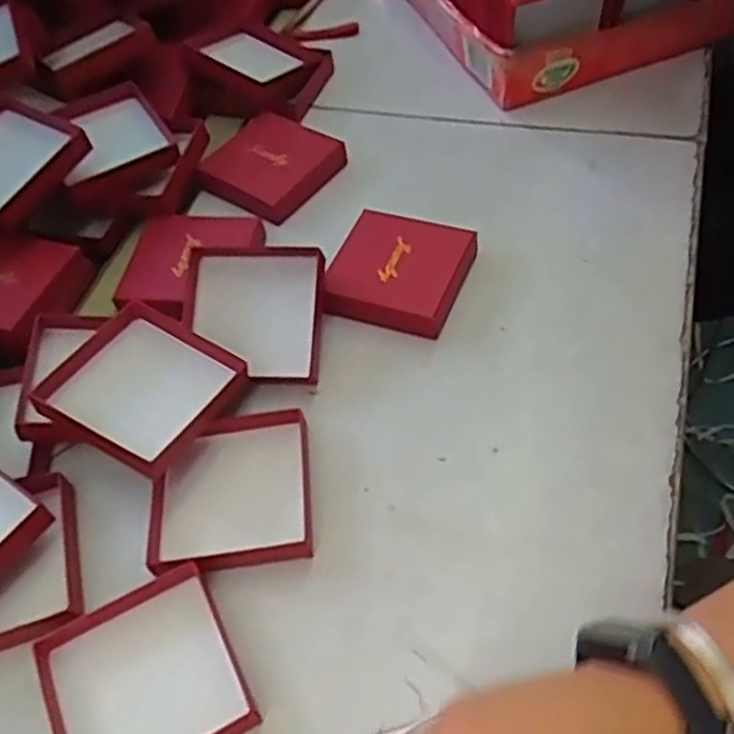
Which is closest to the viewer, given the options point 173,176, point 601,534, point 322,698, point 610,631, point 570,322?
point 610,631

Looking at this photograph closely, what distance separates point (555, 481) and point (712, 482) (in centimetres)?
93.6

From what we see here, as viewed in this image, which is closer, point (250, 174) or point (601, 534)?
point (601, 534)

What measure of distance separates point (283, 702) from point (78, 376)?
250 mm

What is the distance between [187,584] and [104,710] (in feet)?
0.232

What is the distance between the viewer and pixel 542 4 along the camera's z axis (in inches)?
23.34

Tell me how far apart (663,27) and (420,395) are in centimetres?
40.8

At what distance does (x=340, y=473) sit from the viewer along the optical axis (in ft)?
1.532

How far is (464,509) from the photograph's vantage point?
0.445 meters

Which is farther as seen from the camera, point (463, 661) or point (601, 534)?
point (601, 534)

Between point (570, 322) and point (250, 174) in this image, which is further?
point (250, 174)

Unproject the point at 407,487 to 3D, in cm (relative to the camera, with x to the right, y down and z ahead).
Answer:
(2.4, 7.2, 45.7)

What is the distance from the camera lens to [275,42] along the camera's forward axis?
2.370 feet

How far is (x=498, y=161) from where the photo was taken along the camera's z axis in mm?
627

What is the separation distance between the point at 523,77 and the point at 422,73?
11.9 cm

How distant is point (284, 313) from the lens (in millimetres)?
508

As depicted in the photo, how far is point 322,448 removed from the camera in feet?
1.571

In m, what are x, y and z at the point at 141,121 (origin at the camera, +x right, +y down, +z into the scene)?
(-0.186, -0.203, 0.637)

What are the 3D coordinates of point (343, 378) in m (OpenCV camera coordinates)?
(-0.015, 0.008, 0.512)

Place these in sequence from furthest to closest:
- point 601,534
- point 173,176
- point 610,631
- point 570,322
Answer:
1. point 173,176
2. point 570,322
3. point 601,534
4. point 610,631

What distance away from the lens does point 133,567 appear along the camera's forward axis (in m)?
0.431

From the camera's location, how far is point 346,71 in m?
0.741

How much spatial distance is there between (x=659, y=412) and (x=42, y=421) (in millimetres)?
380
